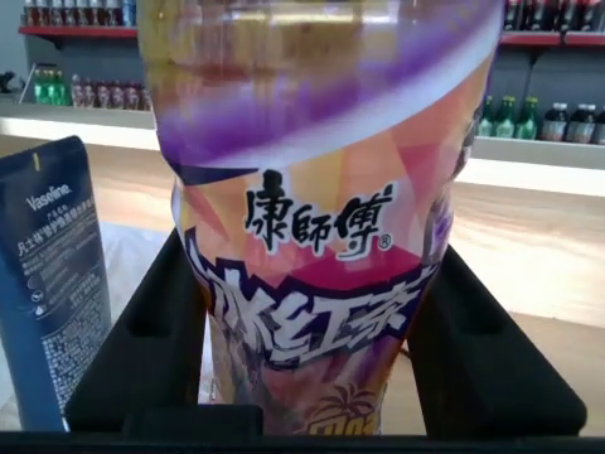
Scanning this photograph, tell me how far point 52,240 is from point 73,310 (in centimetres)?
3.5

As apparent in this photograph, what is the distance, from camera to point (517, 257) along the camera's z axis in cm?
43.5

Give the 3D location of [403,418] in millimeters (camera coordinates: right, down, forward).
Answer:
(72, 137, 303)

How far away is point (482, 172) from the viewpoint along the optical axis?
1.021 feet

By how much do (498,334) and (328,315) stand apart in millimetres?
34

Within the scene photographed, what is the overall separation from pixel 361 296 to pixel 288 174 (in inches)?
1.10

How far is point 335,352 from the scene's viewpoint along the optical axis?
0.277 ft

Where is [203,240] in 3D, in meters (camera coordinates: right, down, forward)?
(-0.018, 0.002, 0.076)

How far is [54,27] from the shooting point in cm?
150.8

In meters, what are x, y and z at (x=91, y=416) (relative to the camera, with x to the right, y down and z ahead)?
(-0.034, 0.030, 0.064)

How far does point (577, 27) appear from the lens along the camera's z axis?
1445 mm

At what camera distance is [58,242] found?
0.180 metres

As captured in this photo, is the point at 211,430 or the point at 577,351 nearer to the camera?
the point at 211,430

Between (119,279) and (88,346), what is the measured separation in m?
0.111

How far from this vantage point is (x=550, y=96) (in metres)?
1.613

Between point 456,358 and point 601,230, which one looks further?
point 601,230

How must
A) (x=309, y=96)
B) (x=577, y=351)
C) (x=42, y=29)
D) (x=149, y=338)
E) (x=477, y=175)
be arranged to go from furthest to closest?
(x=42, y=29) > (x=577, y=351) > (x=477, y=175) > (x=149, y=338) > (x=309, y=96)

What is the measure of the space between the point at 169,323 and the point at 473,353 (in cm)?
5.9

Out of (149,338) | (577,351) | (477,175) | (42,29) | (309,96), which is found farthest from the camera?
(42,29)

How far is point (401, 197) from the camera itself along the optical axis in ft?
0.220

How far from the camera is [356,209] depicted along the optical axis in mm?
66

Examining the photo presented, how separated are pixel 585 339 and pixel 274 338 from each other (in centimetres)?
44.2

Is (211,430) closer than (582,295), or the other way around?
(211,430)
